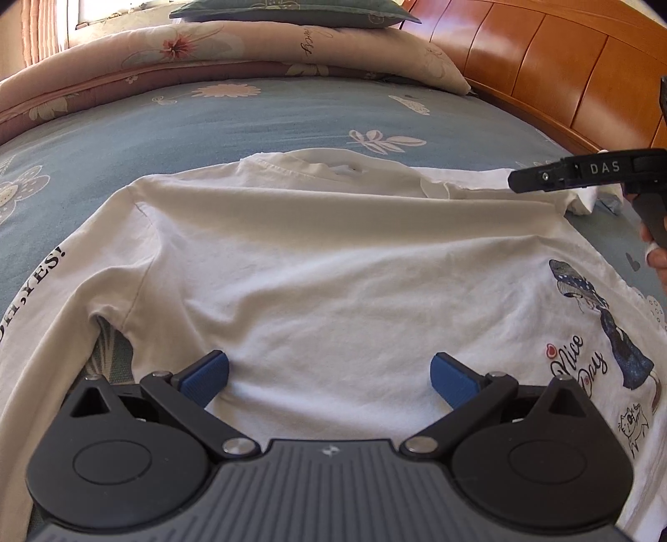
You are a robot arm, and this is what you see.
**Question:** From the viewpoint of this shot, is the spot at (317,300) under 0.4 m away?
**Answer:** yes

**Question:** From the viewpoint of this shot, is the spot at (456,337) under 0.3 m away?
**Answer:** yes

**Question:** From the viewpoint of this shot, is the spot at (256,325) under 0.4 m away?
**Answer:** yes

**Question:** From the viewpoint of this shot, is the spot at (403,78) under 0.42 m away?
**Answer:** no

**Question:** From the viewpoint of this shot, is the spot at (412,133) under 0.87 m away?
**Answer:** yes

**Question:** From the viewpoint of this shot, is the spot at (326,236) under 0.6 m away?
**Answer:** yes

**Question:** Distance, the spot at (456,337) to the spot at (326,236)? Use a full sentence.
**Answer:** The direct distance between the spot at (456,337) and the spot at (326,236) works out to 0.116 m.

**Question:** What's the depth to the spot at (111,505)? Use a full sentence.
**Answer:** The camera sees the spot at (111,505) at a depth of 0.034 m.

